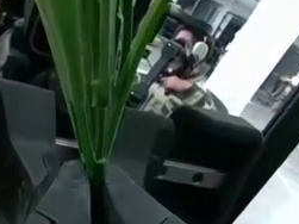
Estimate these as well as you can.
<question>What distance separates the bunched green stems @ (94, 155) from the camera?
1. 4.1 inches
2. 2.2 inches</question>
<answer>1</answer>
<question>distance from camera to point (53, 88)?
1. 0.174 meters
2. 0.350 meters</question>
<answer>1</answer>
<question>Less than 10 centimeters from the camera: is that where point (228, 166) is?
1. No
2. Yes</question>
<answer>1</answer>
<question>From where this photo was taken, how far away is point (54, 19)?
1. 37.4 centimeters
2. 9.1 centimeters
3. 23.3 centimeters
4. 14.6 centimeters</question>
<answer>2</answer>
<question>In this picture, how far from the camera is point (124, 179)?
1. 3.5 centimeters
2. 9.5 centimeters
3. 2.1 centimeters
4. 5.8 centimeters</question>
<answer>2</answer>
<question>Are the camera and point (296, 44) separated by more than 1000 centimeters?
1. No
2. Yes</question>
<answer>1</answer>
